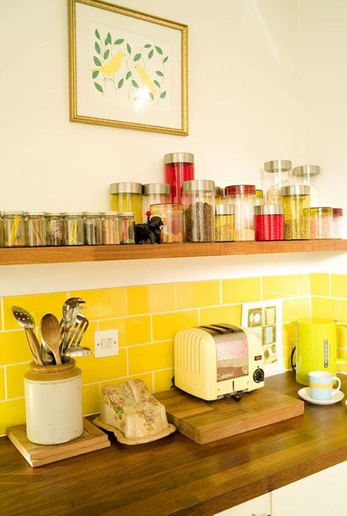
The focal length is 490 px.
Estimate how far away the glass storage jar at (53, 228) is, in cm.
141.9
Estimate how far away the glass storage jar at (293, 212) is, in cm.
190.5
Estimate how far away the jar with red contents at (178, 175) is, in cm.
179.6
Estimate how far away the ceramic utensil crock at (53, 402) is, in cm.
142.9
